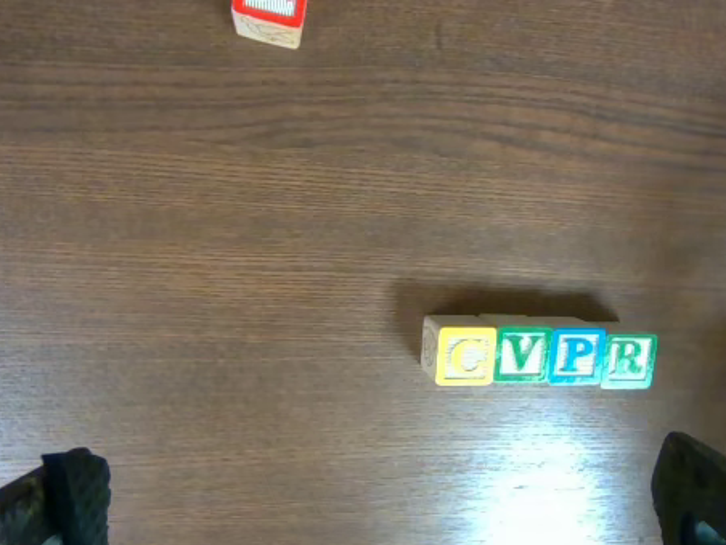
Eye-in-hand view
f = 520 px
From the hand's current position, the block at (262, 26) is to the left.
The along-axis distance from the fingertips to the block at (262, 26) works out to 191 mm.
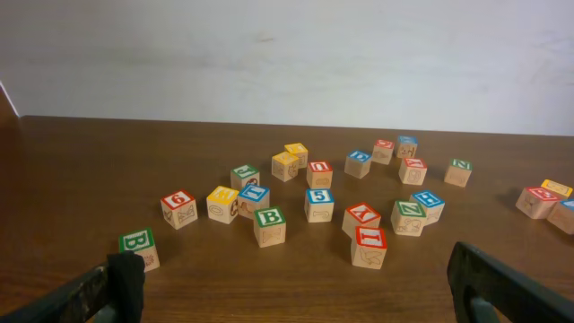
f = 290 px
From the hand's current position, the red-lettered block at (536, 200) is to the right.
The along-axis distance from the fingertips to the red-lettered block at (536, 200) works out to 252 mm.
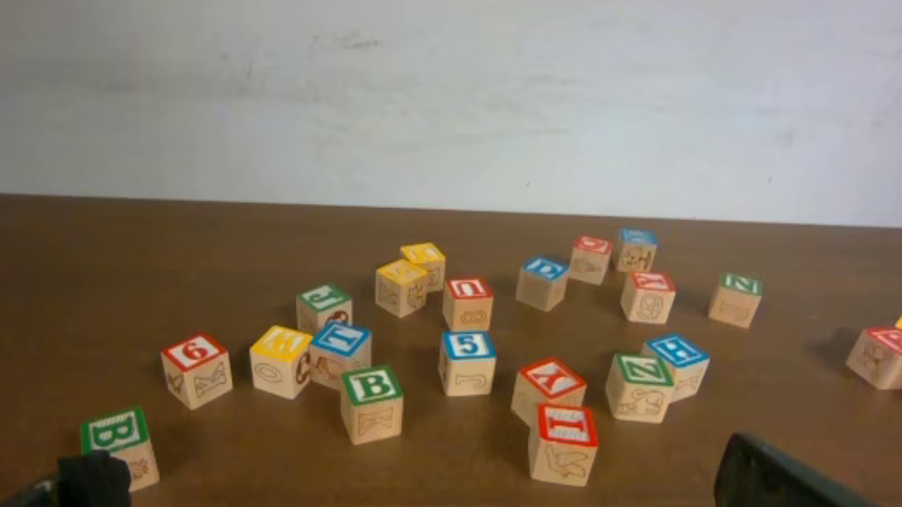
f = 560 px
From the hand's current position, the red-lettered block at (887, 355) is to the right.
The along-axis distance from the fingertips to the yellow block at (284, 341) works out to 236 mm.
